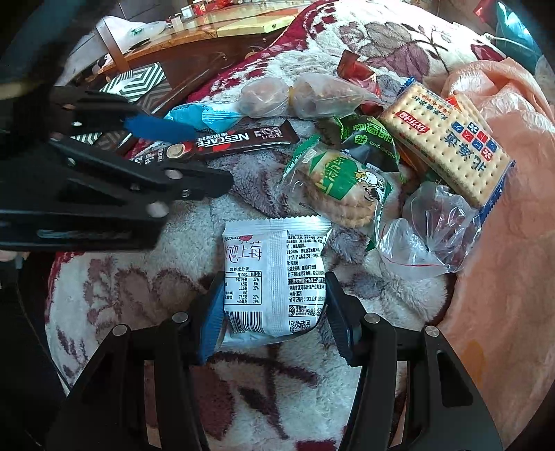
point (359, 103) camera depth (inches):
5.1
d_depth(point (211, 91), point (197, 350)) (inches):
6.6
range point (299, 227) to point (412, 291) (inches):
3.3
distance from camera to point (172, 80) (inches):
10.2
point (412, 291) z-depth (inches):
4.3
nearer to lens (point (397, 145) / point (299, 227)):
point (299, 227)
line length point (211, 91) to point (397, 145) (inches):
9.1
